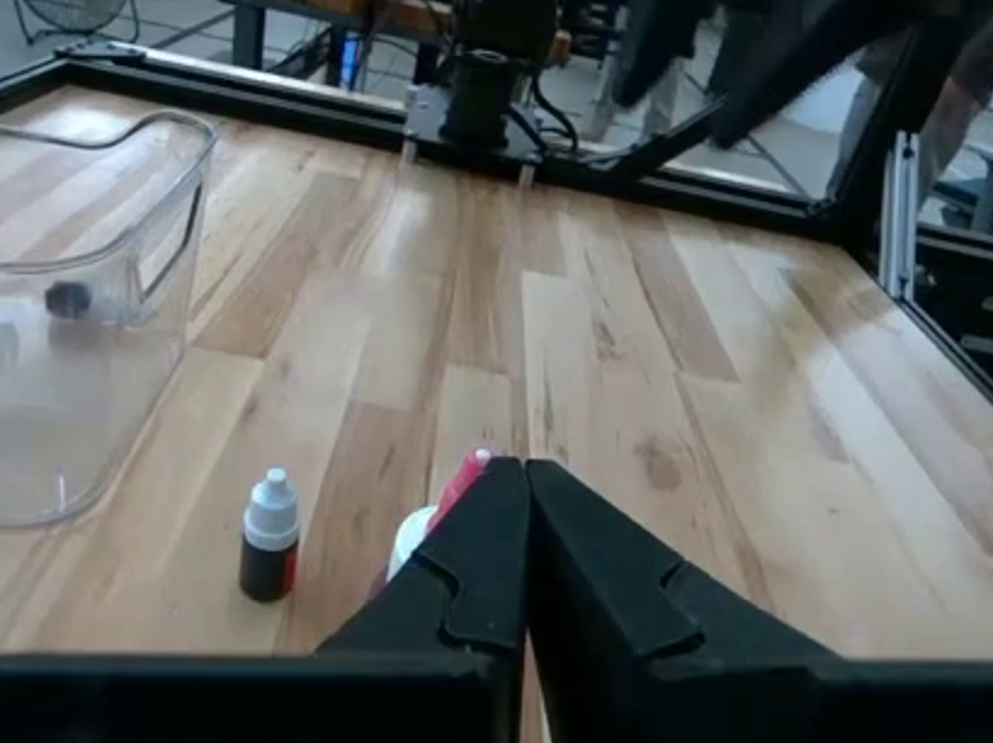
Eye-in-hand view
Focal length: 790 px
### Of right or left, which half of the picture contains the white bottle cap near <270, 525>? Format: JSON
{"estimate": "left"}

### If this photo were printed as a transparency, would the white bottle cap near <270, 525> appear on the left or right when viewed face-down? Format: JSON
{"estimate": "right"}

